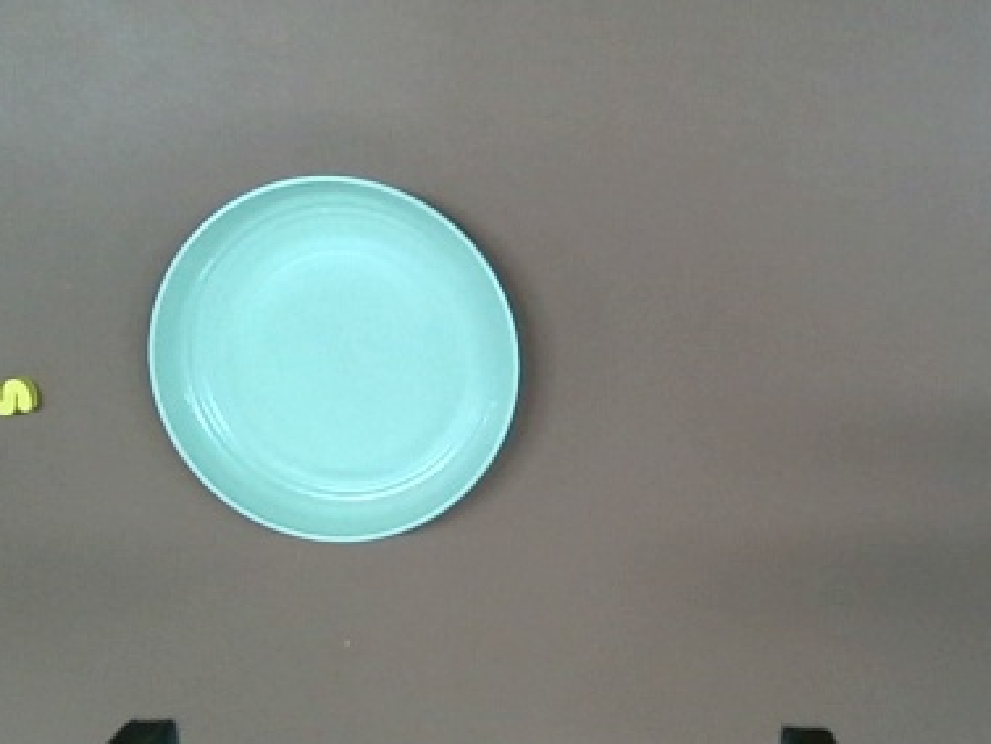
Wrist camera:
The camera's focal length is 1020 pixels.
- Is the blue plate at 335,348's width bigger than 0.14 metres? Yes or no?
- yes
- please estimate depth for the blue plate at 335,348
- Looks like 56.4 centimetres.
